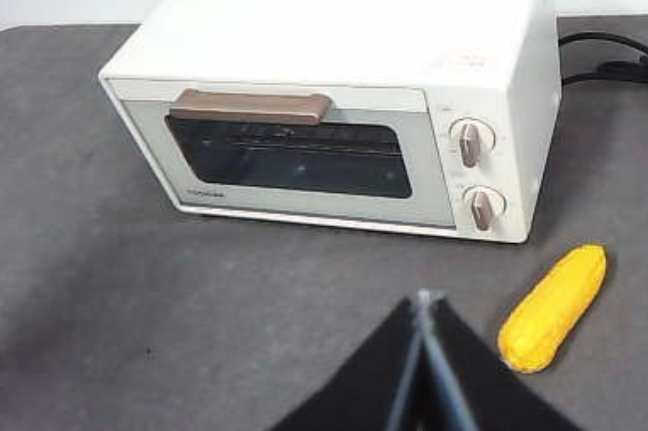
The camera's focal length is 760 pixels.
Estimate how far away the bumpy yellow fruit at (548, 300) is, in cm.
58.8
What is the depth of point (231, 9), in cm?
69.3
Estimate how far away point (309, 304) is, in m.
0.693
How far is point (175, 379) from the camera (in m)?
0.660
